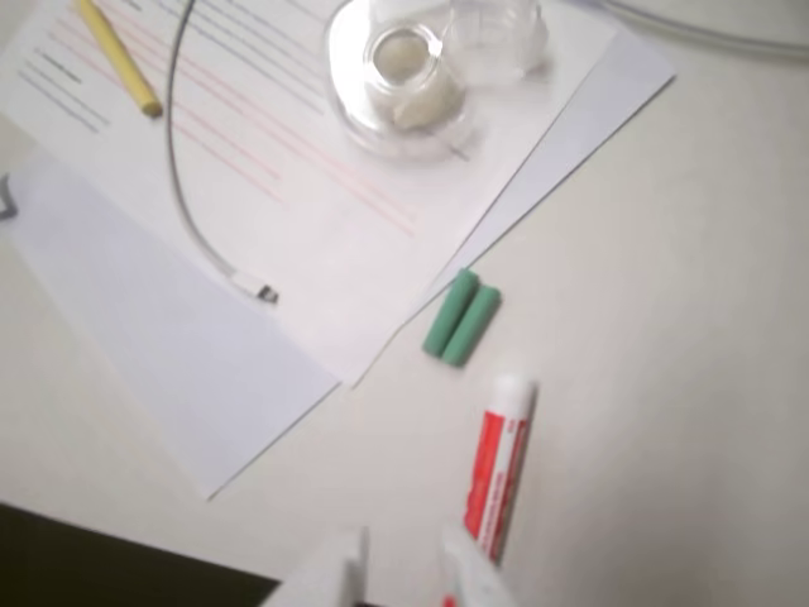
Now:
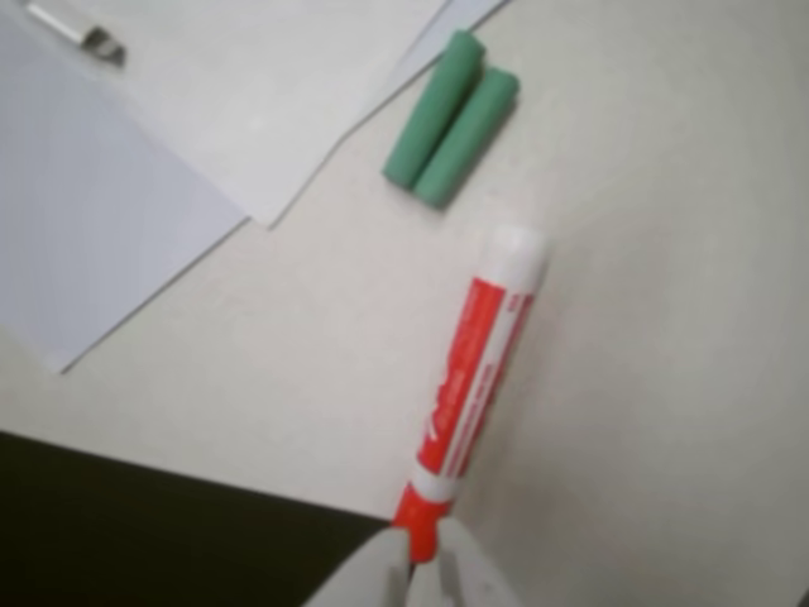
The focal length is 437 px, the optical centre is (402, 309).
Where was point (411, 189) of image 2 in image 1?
[440, 356]
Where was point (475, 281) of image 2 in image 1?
[486, 413]
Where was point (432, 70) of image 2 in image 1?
[449, 288]
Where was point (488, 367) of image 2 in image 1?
[499, 475]
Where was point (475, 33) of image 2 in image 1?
[472, 267]
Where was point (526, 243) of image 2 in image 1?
[514, 386]
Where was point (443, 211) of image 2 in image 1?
[461, 369]
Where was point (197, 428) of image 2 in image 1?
[300, 535]
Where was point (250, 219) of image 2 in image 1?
[341, 383]
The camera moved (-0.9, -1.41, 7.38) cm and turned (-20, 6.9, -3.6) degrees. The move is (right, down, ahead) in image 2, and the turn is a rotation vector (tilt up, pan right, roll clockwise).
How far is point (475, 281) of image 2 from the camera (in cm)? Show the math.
Same point in image 1: (486, 413)
Lens distortion: small
Without the rotation = (486, 413) rotated by (20, -6.9, 3.6) degrees = (429, 261)
Parallax in x = 429 − 475 = -46 px
Pixels from centre = 429 − 402 = 27 px
Depth = (focal length × move right − pixels from centre × move ahead) / parallax = (437 × (-0.9) − 27 × 7.38) / (-46) = (-393.3 − 199.26) / (-46) = -592.56 / (-46) = 12.9 cm
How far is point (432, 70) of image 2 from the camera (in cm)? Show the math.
Same point in image 1: (449, 288)
Lens distortion: small
Without the rotation = (449, 288) rotated by (20, -6.9, 3.6) degrees = (404, 128)
Parallax in y = 128 − 70 = 58 px
Pixels from centre = 128 − 309 = -181 px
Depth = (focal length × move down − pixels from centre × move ahead) / parallax = (437 × (-1.41) − (-181) × 7.38) / 58 = (-616.17 − (-1335.78)) / 58 = 719.61 / 58 = 12.4 cm
